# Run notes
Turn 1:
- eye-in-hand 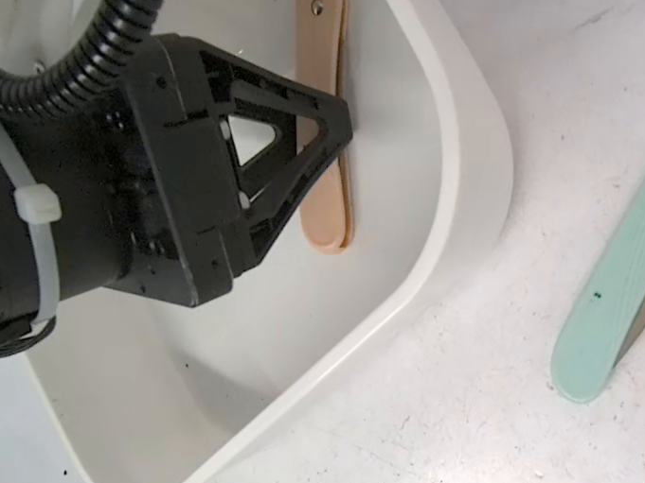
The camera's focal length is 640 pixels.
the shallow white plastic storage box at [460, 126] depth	18 cm.
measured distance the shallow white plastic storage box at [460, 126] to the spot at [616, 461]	12 cm.
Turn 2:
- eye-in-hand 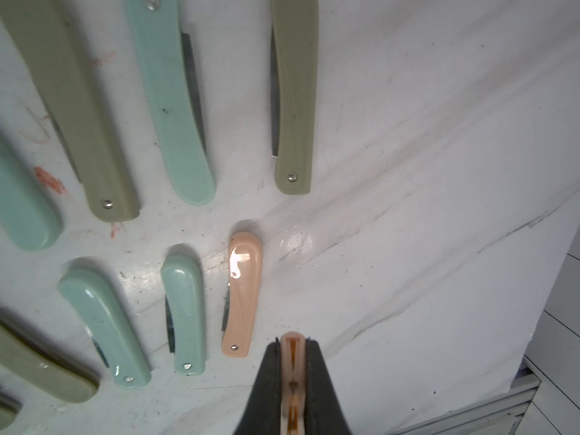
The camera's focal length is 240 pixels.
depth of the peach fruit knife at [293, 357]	8 cm.
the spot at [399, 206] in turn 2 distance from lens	17 cm.
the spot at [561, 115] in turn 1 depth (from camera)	22 cm.
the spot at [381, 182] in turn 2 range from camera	16 cm.
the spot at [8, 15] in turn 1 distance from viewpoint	20 cm.
